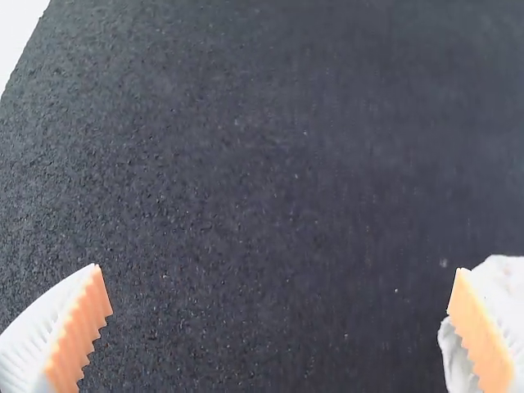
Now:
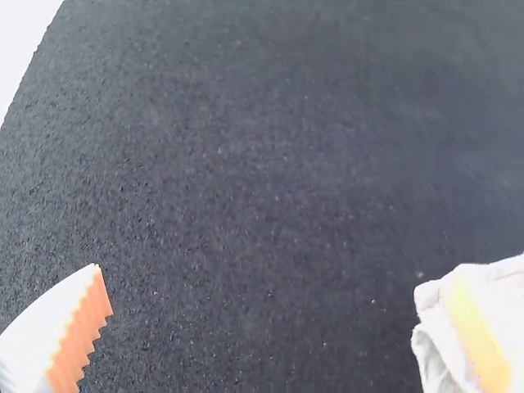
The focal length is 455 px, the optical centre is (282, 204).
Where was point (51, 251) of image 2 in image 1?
[52, 229]
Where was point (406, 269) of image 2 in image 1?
[430, 257]
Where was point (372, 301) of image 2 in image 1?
[396, 290]
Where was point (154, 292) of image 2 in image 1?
[163, 276]
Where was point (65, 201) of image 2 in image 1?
[68, 174]
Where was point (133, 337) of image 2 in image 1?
[139, 325]
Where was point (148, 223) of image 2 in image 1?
[158, 199]
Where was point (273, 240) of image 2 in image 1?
[292, 221]
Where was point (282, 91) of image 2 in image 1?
[303, 63]
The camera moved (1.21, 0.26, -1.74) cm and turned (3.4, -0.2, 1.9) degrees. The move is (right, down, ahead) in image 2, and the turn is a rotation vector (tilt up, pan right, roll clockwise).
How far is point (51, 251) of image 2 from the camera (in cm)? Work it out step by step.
In image 1: (52, 229)
Lens distortion: too large to triangulate
Depth by eye ≈ 22.8 cm
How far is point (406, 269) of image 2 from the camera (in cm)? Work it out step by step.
In image 1: (430, 257)
Lens distortion: too large to triangulate
Depth by eye ≈ 25.8 cm
